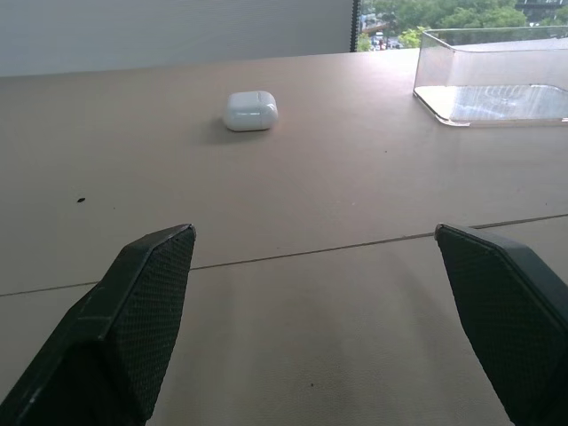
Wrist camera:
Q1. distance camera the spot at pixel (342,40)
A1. 60.7cm

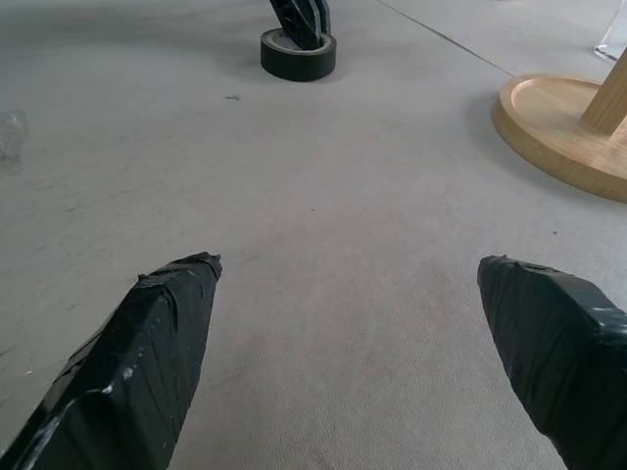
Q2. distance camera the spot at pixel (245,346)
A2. 12.8cm

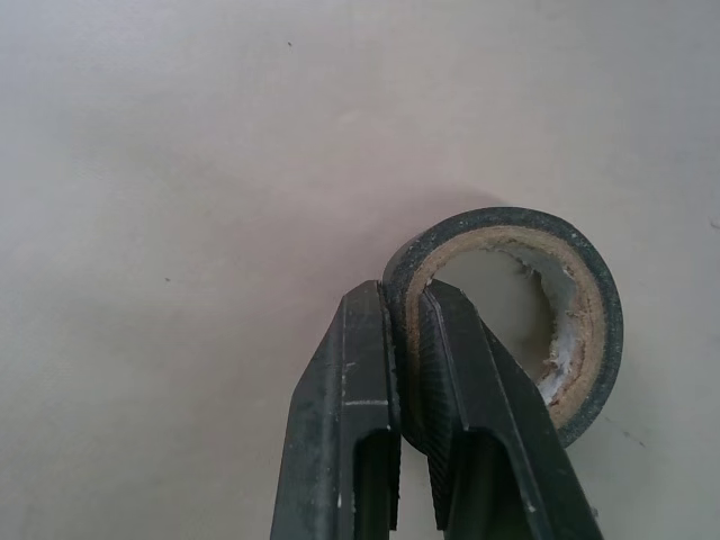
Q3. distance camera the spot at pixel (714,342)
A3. 10.7cm

